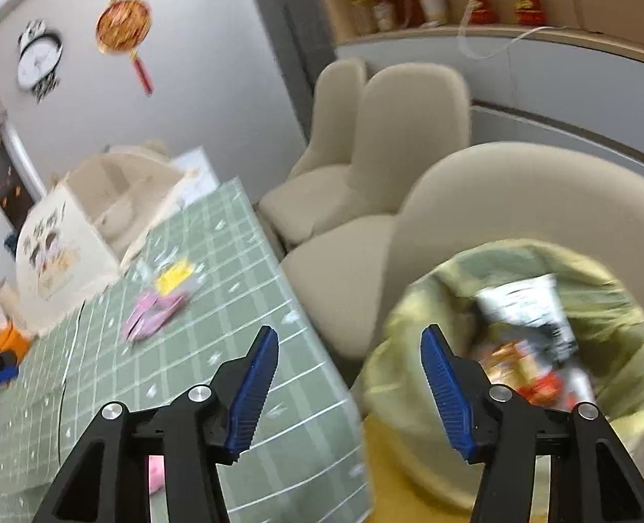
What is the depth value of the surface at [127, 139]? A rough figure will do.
Close to 64 inches.
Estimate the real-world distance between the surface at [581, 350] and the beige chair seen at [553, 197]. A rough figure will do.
Somewhere around 6 inches.
